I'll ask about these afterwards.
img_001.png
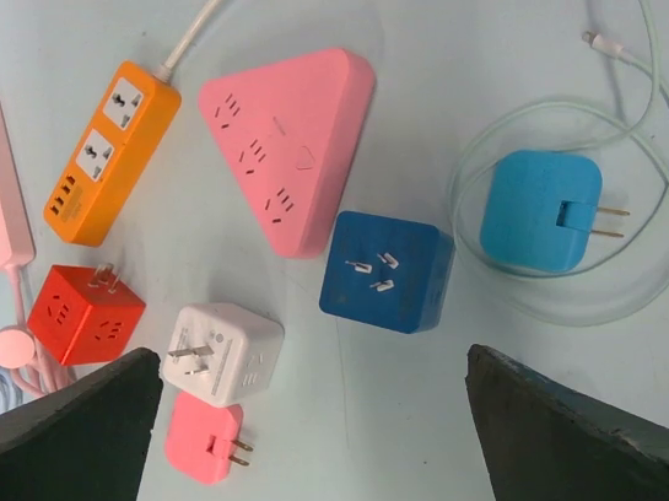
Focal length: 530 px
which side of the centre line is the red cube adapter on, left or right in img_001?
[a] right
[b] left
[b] left
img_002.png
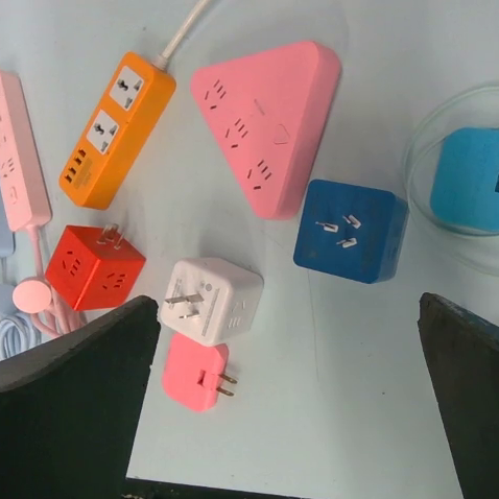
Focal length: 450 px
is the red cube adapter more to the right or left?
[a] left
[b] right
[a] left
